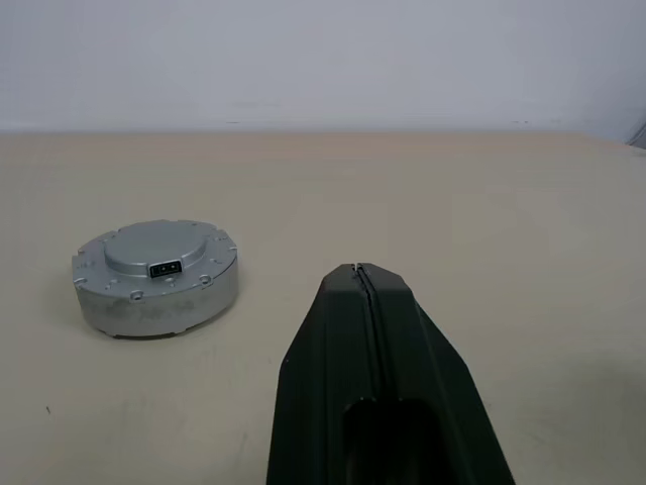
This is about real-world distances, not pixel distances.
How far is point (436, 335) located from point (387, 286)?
0.042 feet

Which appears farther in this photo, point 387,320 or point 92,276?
point 92,276

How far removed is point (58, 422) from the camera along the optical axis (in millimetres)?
159

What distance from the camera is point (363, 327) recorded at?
0.068 metres

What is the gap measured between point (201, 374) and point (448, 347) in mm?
150

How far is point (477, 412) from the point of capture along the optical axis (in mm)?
60

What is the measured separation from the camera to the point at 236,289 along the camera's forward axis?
240 millimetres

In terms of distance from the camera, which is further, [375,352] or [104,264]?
[104,264]

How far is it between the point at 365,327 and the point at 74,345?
0.192m

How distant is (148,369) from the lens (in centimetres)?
18.9

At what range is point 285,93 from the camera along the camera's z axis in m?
0.594

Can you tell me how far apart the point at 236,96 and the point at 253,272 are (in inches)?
15.81

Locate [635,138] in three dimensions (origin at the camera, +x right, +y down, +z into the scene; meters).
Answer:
(0.642, -0.216, 0.808)

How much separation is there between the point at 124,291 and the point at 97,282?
0.017 m

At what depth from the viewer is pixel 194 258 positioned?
0.220m

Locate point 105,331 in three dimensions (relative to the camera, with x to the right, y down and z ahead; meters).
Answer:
(-0.114, 0.046, 0.207)

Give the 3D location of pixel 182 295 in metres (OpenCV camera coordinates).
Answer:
(-0.072, 0.027, 0.204)

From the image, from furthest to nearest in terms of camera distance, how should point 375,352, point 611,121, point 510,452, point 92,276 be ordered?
point 611,121
point 92,276
point 510,452
point 375,352

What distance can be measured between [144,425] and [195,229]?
0.117 m

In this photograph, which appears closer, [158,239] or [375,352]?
[375,352]

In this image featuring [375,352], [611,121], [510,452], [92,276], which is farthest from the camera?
[611,121]

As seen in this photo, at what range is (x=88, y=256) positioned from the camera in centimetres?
22.2

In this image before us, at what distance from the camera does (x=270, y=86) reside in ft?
1.915
